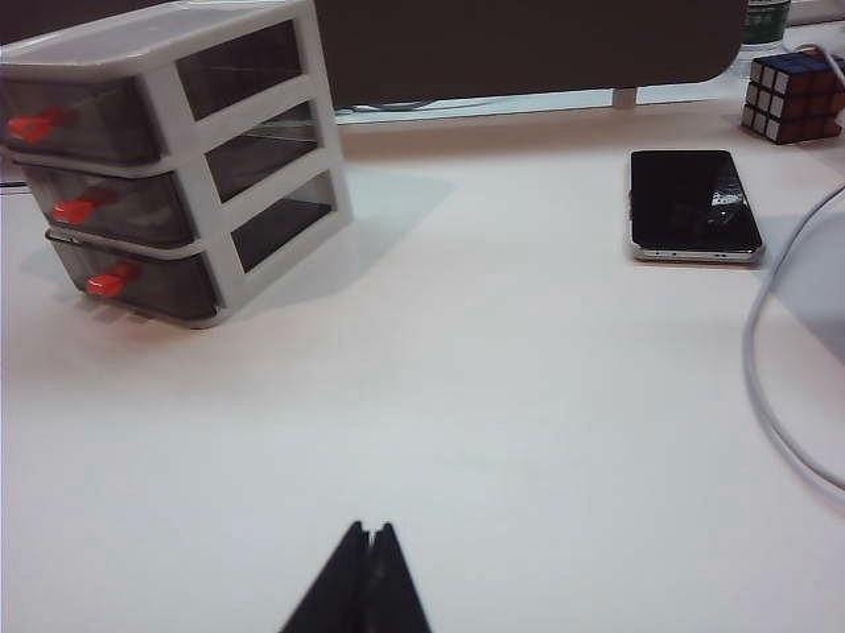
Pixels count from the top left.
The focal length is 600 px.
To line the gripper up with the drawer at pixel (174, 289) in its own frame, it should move 15 centimeters to the left and 9 centimeters down.
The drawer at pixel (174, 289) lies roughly 30 centimeters from the fingertips.
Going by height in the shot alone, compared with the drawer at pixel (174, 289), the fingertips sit lower.
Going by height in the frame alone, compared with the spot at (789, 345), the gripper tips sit lower.
